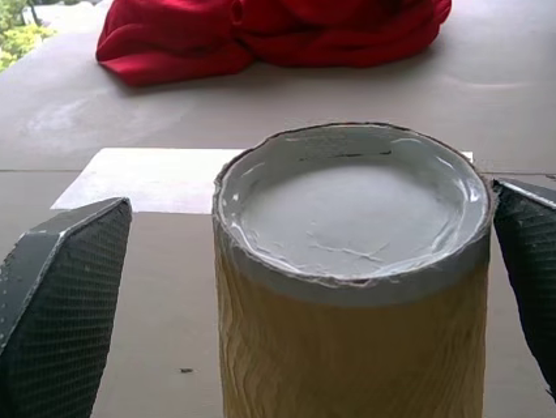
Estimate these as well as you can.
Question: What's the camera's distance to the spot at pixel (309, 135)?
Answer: Close to 11.0cm.

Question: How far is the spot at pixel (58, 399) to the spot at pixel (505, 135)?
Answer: approx 29.9cm

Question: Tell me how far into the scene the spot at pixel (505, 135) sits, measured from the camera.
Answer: 30.7cm.

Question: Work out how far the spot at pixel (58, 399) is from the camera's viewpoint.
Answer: Roughly 6.8cm.

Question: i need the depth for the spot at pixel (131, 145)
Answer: Somewhere near 33.7cm.

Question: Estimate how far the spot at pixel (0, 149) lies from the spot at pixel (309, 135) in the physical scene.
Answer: Approximately 30.8cm.

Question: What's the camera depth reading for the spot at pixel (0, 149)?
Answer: The camera is 34.4cm from the spot at pixel (0, 149).

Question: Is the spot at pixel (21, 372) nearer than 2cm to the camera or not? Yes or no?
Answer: no

